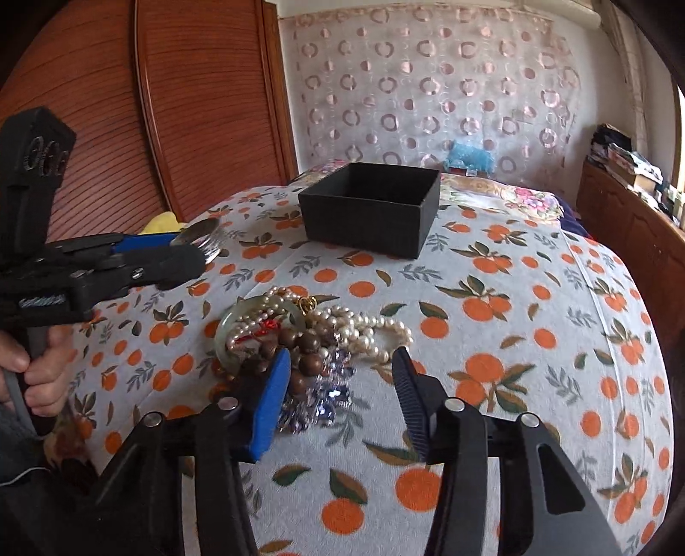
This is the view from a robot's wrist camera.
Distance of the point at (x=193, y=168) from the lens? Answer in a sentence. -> I'd estimate 0.826 metres.
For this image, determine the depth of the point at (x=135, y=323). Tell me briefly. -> Maybe 0.218 metres.
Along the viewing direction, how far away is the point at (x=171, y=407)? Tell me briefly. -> Roughly 0.147 metres.
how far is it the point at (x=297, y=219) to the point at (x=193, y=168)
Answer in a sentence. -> My estimate is 0.799 metres.
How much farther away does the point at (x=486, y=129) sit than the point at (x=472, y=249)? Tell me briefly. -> by 1.232 metres
